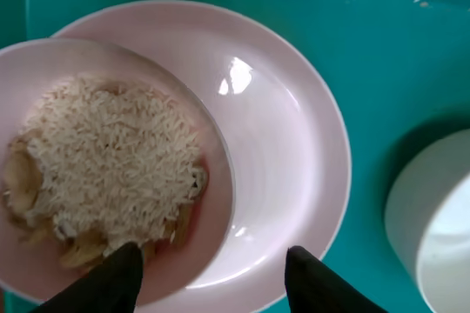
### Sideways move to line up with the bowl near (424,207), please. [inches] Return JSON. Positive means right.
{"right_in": 4.1}

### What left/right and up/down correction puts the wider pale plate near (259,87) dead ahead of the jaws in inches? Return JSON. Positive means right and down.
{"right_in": 0.9, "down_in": -1.6}

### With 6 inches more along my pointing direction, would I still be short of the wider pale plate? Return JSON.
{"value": false}

